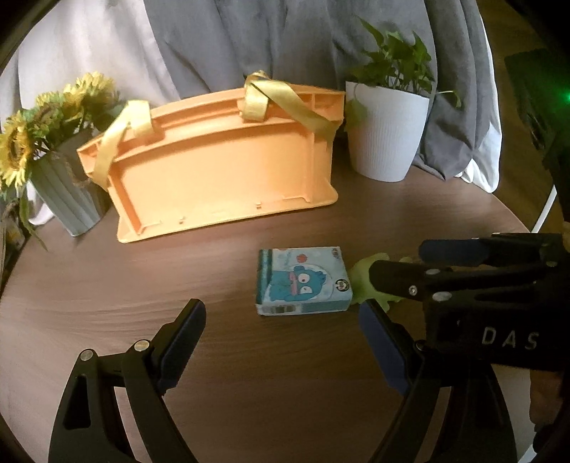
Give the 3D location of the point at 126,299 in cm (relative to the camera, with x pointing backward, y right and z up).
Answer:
(-18.0, -16.2, -5.9)

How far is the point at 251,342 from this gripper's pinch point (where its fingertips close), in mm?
52

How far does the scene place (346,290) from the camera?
0.154 m

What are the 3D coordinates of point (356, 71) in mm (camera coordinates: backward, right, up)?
(-214, 98, 229)

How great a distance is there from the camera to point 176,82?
32.9cm

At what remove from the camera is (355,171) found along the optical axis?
0.352 meters

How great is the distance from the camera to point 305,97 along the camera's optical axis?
168 millimetres

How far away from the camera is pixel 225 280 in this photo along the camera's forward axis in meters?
0.197

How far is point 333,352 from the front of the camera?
0.145 m

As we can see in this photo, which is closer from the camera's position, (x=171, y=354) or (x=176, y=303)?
(x=171, y=354)

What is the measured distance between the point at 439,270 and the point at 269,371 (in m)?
0.126

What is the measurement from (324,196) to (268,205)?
68mm

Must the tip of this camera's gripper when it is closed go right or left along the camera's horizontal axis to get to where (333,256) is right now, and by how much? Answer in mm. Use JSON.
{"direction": "right", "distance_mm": 42}

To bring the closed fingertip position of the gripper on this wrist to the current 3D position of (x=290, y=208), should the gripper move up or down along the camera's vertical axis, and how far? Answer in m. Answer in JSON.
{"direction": "up", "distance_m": 0.074}

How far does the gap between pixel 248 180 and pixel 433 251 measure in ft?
0.632

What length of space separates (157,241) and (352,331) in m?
0.235

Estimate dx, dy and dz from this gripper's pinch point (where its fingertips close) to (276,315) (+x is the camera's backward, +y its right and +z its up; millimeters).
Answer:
(-35, -5, -22)

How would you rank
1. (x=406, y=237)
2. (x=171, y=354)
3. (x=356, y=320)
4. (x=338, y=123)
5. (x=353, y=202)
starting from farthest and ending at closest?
1. (x=353, y=202)
2. (x=406, y=237)
3. (x=338, y=123)
4. (x=356, y=320)
5. (x=171, y=354)

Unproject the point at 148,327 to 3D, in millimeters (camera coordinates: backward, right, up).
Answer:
(-159, -120, -76)

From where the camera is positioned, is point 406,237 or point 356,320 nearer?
point 356,320

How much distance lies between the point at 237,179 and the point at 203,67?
10.66 inches

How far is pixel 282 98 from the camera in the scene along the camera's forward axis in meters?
0.157

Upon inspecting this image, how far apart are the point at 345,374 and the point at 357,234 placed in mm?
152

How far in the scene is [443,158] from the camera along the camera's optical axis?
1.094 ft

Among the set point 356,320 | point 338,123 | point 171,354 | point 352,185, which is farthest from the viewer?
point 352,185

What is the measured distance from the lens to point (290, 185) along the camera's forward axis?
249 millimetres
